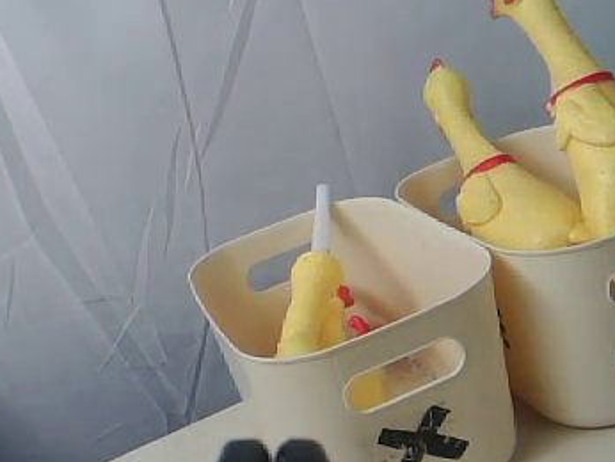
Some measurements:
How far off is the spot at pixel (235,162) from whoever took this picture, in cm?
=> 85.9 cm
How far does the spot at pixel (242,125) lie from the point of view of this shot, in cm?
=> 85.2 cm
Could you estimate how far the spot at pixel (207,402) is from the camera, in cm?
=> 92.9 cm
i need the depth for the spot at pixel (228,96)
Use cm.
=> 83.9 cm
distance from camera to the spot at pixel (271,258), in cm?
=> 77.5 cm
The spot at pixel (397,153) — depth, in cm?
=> 91.5 cm
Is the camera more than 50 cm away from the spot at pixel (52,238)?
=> yes
